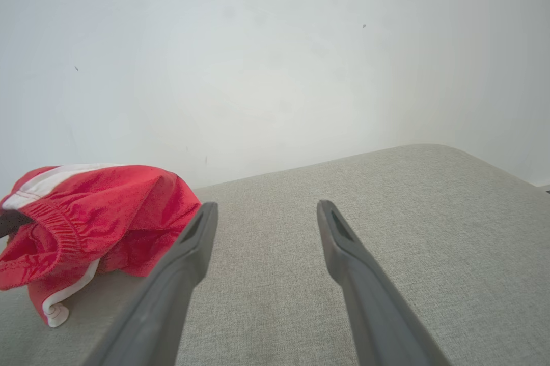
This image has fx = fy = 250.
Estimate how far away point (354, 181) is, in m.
0.353
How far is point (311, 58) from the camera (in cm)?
50.2
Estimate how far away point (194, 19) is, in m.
0.459
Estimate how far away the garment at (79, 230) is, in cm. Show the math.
Physical span: about 14.7 cm
Edges: (28, 293), (134, 165)
Apparent span = sqrt((134 - 28)^2 + (293 - 165)^2) = 166 px
Distance from the camera = focal length * physical span / apparent span = 250 * 14.7 / 166 = 22.1 cm
